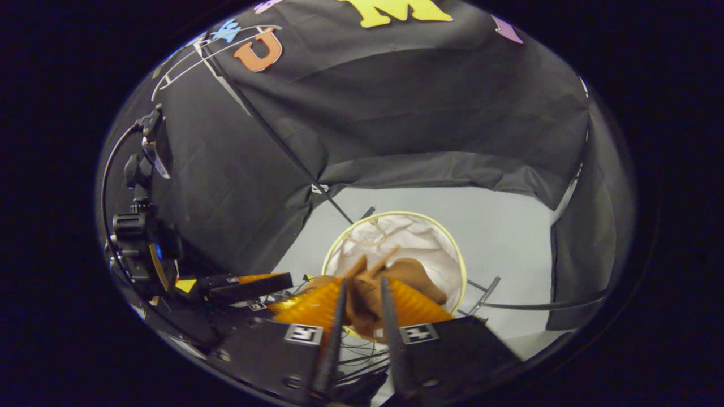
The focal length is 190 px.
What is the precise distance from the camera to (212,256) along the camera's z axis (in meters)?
0.839

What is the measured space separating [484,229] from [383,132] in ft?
2.407

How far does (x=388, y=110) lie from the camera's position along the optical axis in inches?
26.01

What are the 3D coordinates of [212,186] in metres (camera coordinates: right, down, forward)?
(-0.909, -0.146, 0.812)

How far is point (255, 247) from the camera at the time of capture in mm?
1067

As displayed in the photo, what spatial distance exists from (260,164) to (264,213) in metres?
0.377

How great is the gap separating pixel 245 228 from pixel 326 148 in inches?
30.49

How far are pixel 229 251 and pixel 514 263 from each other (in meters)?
1.608

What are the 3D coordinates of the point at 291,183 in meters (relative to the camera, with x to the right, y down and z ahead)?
(-0.489, -0.180, 1.147)

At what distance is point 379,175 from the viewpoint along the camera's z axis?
105.5 cm

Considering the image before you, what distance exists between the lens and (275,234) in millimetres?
1171

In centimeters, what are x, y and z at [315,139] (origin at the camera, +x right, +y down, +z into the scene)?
(-26.6, -42.6, 92.4)

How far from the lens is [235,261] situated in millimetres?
963

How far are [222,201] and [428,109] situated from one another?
1239 mm

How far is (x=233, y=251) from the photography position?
0.955 meters

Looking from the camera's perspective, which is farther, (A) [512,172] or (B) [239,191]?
(B) [239,191]

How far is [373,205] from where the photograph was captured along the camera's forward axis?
1.055 meters

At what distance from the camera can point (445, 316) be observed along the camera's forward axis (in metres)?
0.083

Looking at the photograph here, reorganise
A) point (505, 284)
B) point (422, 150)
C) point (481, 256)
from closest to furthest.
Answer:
point (505, 284) → point (481, 256) → point (422, 150)

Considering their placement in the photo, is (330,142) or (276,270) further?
(276,270)

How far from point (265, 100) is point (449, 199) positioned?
116.3cm

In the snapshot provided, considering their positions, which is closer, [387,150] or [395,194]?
[387,150]

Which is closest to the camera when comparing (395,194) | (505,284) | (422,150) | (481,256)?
(505,284)
